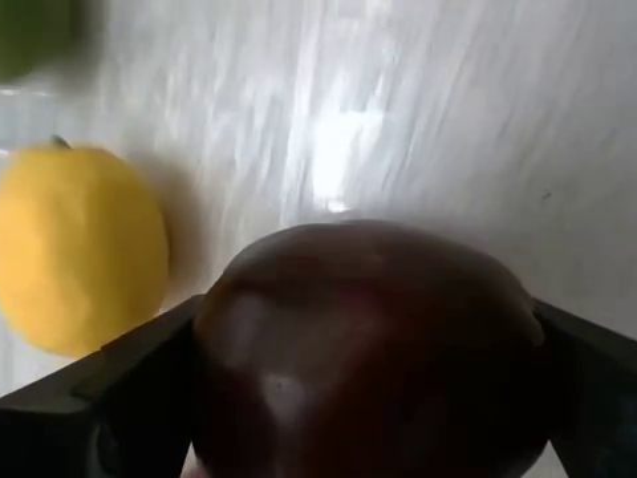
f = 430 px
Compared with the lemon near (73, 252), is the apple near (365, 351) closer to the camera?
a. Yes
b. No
a
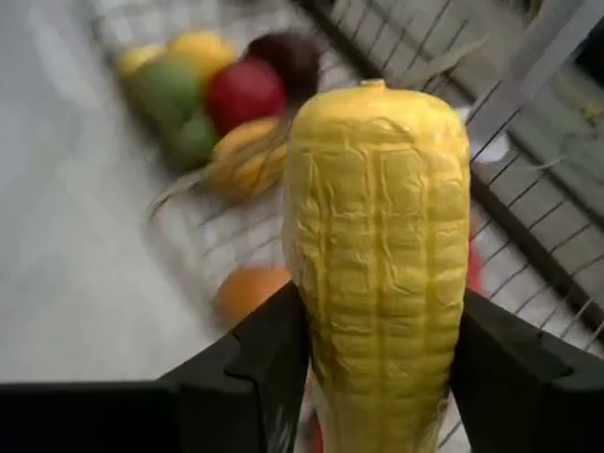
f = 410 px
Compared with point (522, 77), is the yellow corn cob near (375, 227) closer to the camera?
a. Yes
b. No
a
